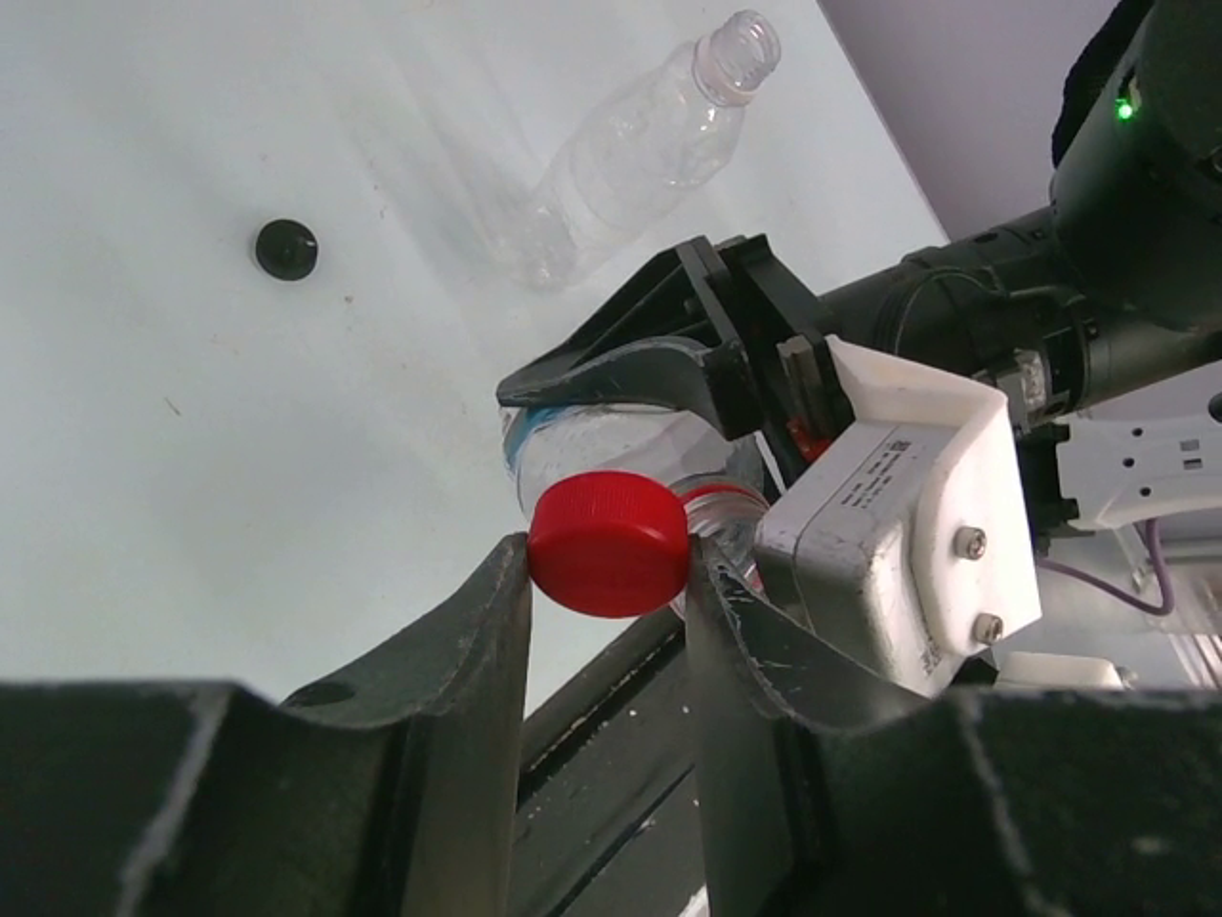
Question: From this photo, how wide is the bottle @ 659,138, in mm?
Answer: 57 millimetres.

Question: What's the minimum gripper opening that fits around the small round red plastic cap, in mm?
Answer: 30 millimetres.

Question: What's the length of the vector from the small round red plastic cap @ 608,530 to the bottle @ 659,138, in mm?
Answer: 255 millimetres.

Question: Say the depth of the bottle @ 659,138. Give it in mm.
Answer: 334 millimetres.

